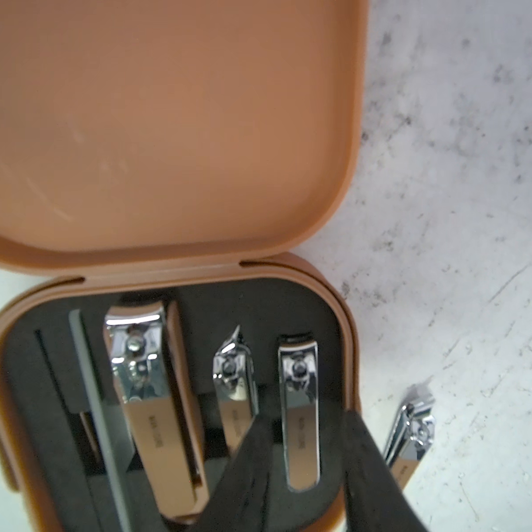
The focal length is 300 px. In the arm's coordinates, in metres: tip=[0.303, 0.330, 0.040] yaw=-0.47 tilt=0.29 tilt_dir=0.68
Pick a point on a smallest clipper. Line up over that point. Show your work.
Smallest clipper: pixel (301, 369)
Going straight down, the gripper lands at: (304, 417)
Offset right in the image: about -0.001 m
Offset up in the image: about 0.017 m
Image right, in the arm's axes = (cos(yaw), sin(yaw)) = (cos(-0.47), sin(-0.47)) = (0.892, -0.453)
Image up, in the arm's axes = (-sin(yaw), cos(yaw)) = (0.453, 0.892)
Move = offset right * image right + offset up * image up = -0.001 * (0.892, -0.453) + 0.017 * (0.453, 0.892) = (0.007, 0.016) m
Goal = tip + move = (0.303, 0.330) + (0.007, 0.016) = (0.310, 0.346) m
Length of the move = sqrt(0.007^2 + 0.016^2) = 0.017 m
Lined up to begin with (within 0.02 m)? 0.017 < 0.02, so yes
